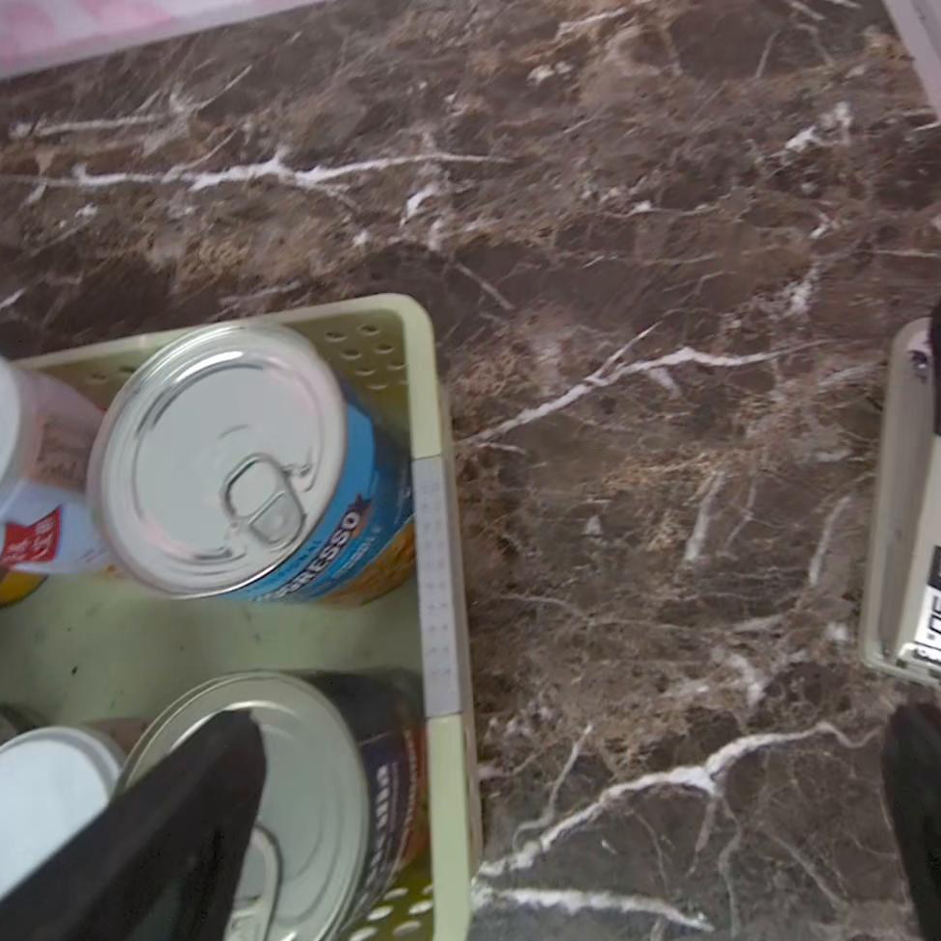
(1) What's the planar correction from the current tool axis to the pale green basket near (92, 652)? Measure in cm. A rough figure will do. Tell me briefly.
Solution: Move 22 centimetres to the left and 15 centimetres down.
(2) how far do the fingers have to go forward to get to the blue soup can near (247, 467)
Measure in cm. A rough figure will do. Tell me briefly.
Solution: About 11 centimetres, forward only.
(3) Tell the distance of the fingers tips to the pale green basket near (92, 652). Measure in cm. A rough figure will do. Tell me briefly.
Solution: The pale green basket is 31 centimetres away.
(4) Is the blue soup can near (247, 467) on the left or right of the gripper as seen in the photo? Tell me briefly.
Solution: That's left.
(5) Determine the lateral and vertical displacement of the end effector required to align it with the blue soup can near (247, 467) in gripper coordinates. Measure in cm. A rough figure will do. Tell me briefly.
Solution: Go 10 centimetres to the left and 3 centimetres down.
